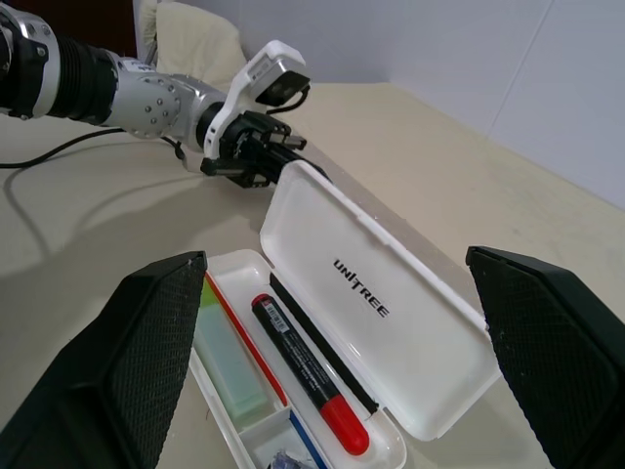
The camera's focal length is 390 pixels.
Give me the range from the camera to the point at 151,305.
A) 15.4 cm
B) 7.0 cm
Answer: B)
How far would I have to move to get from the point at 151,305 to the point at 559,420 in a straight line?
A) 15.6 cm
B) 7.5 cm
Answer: B)
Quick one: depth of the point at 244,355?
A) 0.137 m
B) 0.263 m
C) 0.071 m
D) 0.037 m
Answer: B)
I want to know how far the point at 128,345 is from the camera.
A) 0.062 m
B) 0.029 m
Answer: A)
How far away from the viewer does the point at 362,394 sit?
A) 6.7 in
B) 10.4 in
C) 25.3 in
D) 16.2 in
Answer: B)
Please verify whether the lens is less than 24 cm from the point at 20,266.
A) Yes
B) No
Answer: B)
